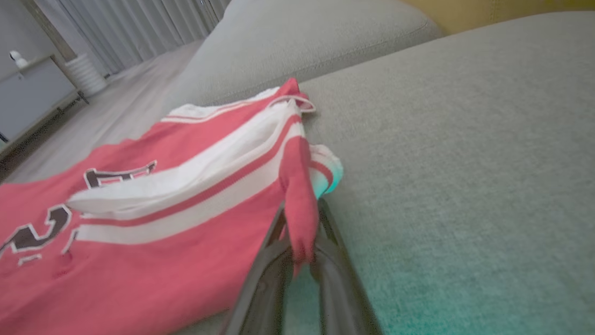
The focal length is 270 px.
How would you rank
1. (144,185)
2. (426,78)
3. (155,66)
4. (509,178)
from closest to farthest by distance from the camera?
(509,178), (144,185), (426,78), (155,66)

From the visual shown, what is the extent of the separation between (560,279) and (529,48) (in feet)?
0.665

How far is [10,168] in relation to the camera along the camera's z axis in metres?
1.817

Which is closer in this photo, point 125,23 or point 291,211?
point 291,211

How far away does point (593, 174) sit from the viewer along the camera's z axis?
0.352 ft

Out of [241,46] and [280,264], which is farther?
[241,46]

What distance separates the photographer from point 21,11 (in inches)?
93.39

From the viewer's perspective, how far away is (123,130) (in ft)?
5.229

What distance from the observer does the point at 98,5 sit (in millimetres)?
3002

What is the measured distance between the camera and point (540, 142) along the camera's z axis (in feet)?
0.421

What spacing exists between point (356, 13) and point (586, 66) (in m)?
0.412

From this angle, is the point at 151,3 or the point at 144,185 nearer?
the point at 144,185

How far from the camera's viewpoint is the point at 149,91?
2105 millimetres

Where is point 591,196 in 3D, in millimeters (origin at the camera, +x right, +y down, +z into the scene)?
(119, 11, 100)

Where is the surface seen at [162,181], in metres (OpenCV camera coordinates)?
(-0.079, 0.008, 0.155)

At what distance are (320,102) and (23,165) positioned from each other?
2.402 metres

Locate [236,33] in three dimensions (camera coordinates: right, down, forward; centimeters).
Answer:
(-14.9, -32.5, 66.3)

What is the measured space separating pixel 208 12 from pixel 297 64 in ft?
10.764

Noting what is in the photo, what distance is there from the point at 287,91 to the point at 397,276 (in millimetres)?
185

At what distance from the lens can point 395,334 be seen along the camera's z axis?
0.085 m

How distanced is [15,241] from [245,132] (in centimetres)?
20.1

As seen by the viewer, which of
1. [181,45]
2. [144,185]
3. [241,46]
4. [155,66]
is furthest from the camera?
[181,45]

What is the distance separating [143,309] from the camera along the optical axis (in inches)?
4.02
